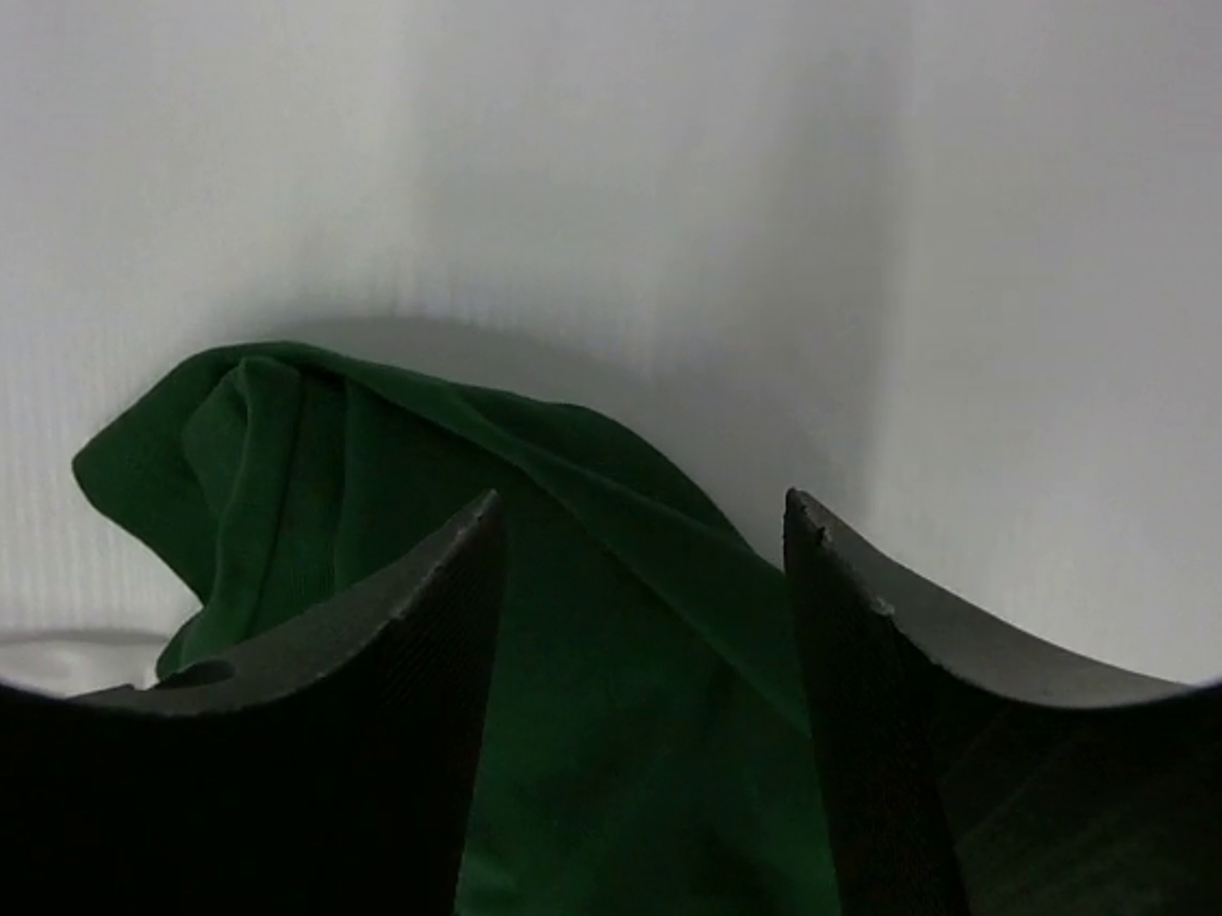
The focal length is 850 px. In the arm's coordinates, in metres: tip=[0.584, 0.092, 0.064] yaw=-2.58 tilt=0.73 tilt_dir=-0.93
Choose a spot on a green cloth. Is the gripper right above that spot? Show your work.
Green cloth: pixel (276, 469)
Where the gripper would land: (653, 468)
Error right in the picture ≈ -0.081 m
Error up in the picture ≈ 0.000 m
Picture right, in the arm's axes = (cos(yaw), sin(yaw)) = (cos(-2.58), sin(-2.58)) = (-0.846, -0.533)
Picture up, in the arm's axes = (-sin(yaw), cos(yaw)) = (0.533, -0.846)
Move = error right × picture right + error up × picture up = -0.081 × (-0.846, -0.533) + 0.000 × (0.533, -0.846) = (0.069, 0.043) m
Goal = tip + move = (0.584, 0.092) + (0.069, 0.043) = (0.653, 0.135) m
Distance to move = √(0.069² + 0.043²) = 0.081 m
Lined up (within 0.02 m)? 0.081 ≥ 0.02, so no
